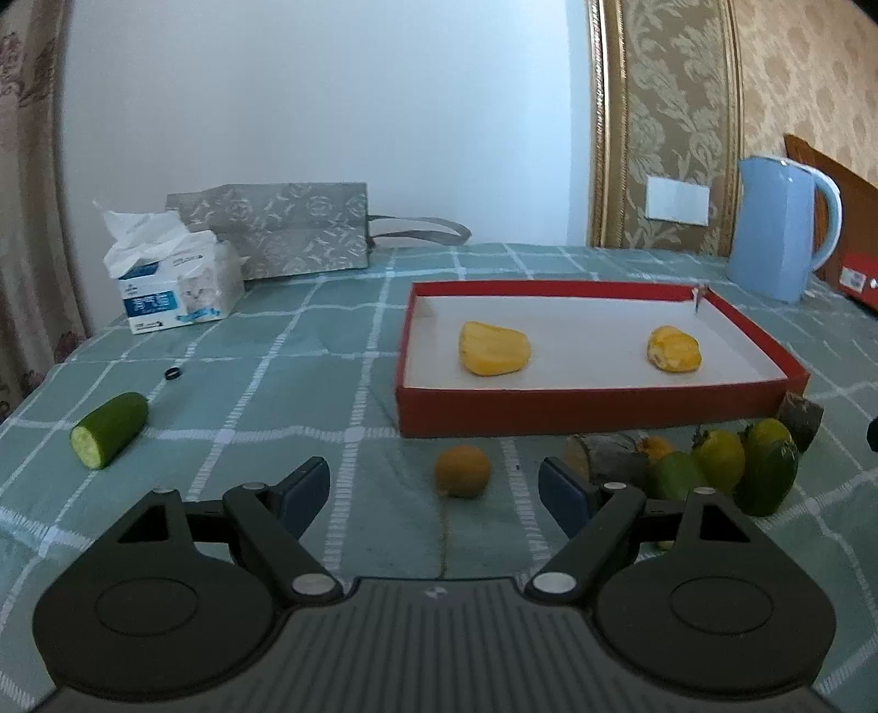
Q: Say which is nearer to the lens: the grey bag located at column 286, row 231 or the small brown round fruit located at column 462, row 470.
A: small brown round fruit
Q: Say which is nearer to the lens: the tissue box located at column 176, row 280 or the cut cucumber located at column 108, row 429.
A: cut cucumber
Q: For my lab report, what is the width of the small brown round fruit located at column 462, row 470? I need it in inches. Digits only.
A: 1.1
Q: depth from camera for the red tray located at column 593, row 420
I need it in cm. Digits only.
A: 23.1
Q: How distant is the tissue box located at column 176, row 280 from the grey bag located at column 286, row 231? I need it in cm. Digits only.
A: 17.5
